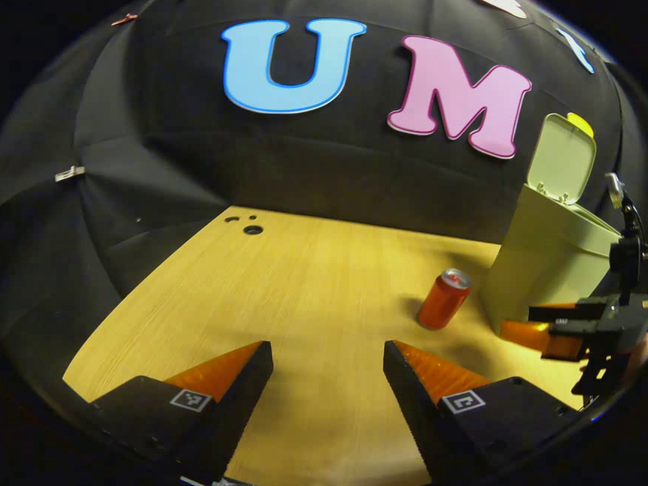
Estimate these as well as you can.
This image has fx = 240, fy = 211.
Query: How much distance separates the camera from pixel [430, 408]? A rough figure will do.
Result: It's roughly 0.07 metres from the lens.
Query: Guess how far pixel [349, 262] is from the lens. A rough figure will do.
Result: About 0.53 metres.
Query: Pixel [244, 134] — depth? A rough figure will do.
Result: Depth: 0.51 metres.
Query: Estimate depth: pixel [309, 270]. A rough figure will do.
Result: That's 0.49 metres.
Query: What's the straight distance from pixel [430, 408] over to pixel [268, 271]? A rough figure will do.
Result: About 0.43 metres apart.
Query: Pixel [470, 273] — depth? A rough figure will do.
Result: Approximately 0.53 metres.
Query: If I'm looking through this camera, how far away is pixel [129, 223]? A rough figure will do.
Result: It's about 0.53 metres away.
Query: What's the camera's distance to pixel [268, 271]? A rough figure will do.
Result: 0.47 metres or so.
